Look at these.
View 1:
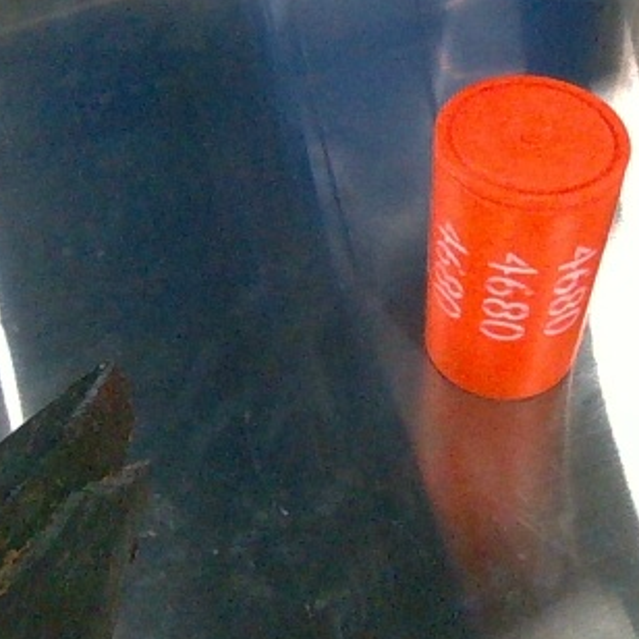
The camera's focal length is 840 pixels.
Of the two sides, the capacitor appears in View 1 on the right.
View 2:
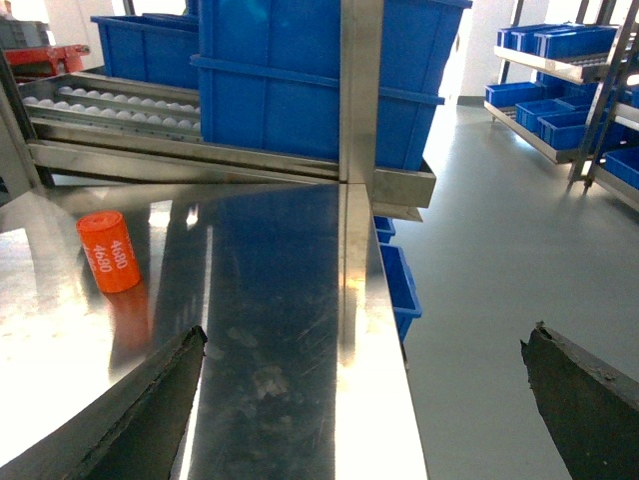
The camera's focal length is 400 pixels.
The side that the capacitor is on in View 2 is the left.
